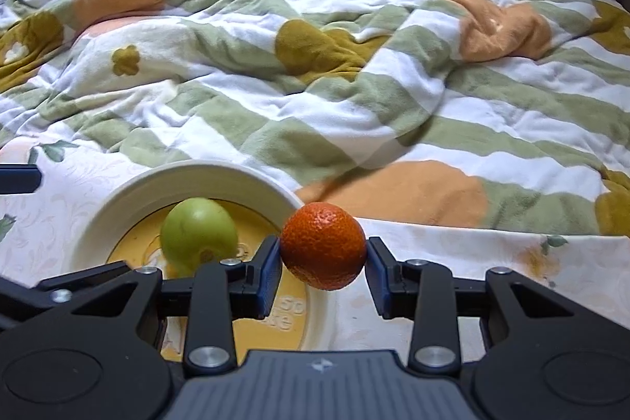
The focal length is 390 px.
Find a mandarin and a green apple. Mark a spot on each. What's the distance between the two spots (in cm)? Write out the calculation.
Mandarin: pixel (322, 241), depth ≈ 12.5 cm
Green apple: pixel (199, 231), depth ≈ 22.2 cm
Gap across the image ≈ 7.6 cm
Depth gap = 22.2 − 12.5 = 9.7 cm
Distance = √(gap across the image² + depth gap²) = √(7.6² + 9.7²) = 12.3 cm
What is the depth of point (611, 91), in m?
0.55
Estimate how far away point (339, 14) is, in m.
0.72
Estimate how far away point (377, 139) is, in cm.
48.7
